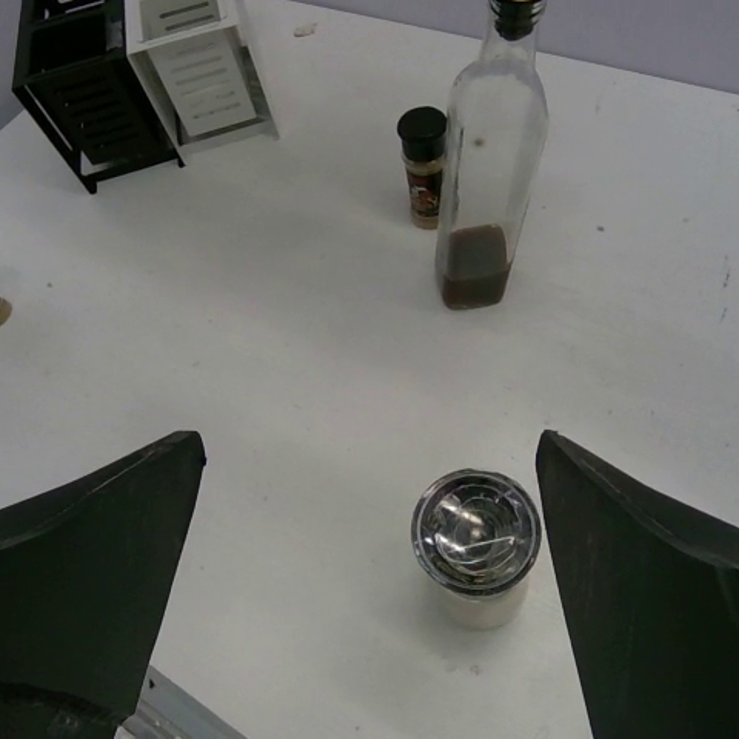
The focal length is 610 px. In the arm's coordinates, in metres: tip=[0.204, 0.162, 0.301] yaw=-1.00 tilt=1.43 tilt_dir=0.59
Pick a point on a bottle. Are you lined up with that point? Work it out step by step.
Bottle: pixel (496, 114)
Spot straight below the gripper: (446, 629)
Error right in the image ≈ 0.051 m
Error up in the image ≈ 0.244 m
Image right, in the arm's axes = (cos(yaw), sin(yaw)) = (cos(-1.00), sin(-1.00)) = (0.540, -0.841)
Image up, in the arm's axes = (-sin(yaw), cos(yaw)) = (0.841, 0.540)
Move = error right · image right + error up · image up = 0.051 · (0.540, -0.841) + 0.244 · (0.841, 0.540) = (0.233, 0.089) m
Target = tip + move = (0.204, 0.162) + (0.233, 0.089) = (0.437, 0.251) m
Distance to move = √(0.233² + 0.089²) = 0.249 m
Lined up (within 0.02 m)? 0.249 ≥ 0.02, so no
